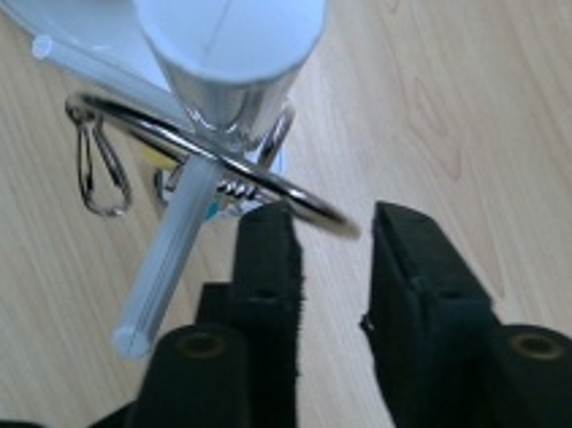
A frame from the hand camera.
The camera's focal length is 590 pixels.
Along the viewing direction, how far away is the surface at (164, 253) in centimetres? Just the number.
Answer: 9.2
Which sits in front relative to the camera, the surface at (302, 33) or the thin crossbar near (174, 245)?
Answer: surface at (302, 33)
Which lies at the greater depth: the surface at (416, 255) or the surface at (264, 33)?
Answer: surface at (416, 255)
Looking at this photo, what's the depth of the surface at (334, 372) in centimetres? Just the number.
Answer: 32.4
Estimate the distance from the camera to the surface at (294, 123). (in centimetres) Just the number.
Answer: 31.9
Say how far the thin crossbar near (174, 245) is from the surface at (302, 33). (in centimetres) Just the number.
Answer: 4.2
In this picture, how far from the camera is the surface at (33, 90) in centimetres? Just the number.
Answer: 30.5
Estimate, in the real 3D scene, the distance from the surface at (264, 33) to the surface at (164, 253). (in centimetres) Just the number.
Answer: 4.3
